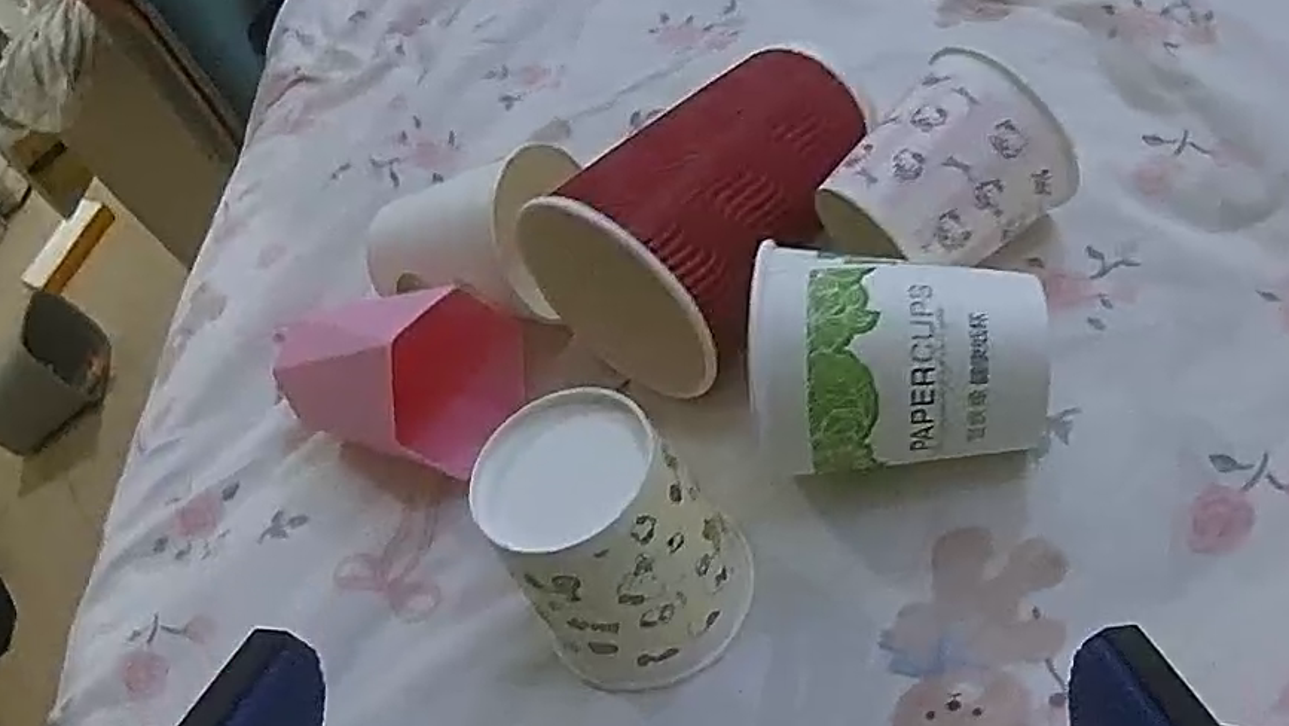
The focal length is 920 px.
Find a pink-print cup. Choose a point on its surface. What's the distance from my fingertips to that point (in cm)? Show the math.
Where the fingertips would meet: at (702, 631), depth: about 12.9 cm
Pink-print cup: at (964, 170), depth: about 27.7 cm
Ahead = object depth - fingertip depth = 27.7 - 12.9 = 14.8 cm
Right of the fingertips: about 8.4 cm
Down from the fingertips: about -10.3 cm
Total distance = sqrt(ahead^2 + right^2 + down^2) = sqrt(14.8^2 + 8.4^2 + (-10.3)^2) = 19.9 cm
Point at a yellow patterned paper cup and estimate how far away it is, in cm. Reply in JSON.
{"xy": [622, 557], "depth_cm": 23.1}
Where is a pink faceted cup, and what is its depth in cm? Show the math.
Position in the image: (406, 378)
Edges: (376, 453), (429, 289)
Span in pixels = sqrt((429 - 376)^2 + (453 - 289)^2) = 172 px
Physical span: about 6.1 cm
Depth = focal length * physical span / span in pixels = 920 * 6.1 / 172 = 32.6 cm
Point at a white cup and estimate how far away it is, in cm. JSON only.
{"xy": [451, 237], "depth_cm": 33.5}
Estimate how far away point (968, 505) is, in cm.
26.5
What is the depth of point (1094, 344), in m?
0.283
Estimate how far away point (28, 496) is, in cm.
130.1
